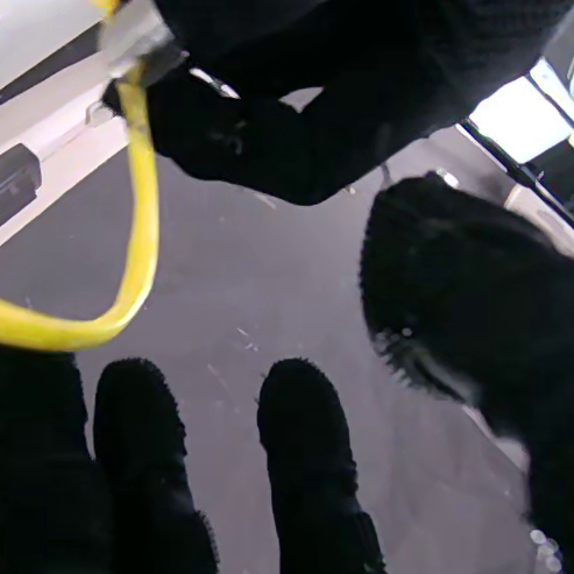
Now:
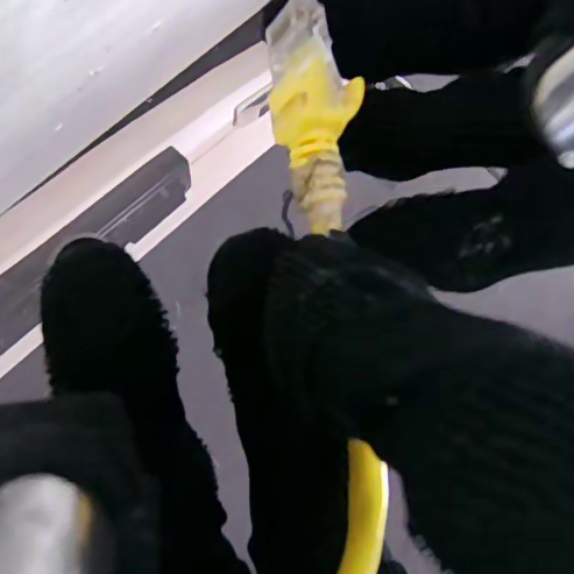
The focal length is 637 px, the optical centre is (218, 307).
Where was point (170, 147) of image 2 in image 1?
[20, 144]
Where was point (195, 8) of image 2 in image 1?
[39, 5]
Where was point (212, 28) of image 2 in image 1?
[61, 26]
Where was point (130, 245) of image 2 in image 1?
out of view
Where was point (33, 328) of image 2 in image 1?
out of view
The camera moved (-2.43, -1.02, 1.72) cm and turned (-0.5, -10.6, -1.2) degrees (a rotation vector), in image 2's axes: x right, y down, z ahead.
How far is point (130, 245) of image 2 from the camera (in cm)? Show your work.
Same point in image 1: out of view, so can't triangulate
Estimated depth: about 53.6 cm
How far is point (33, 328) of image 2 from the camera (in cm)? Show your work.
Same point in image 1: out of view, so can't triangulate
Estimated depth: about 48.2 cm
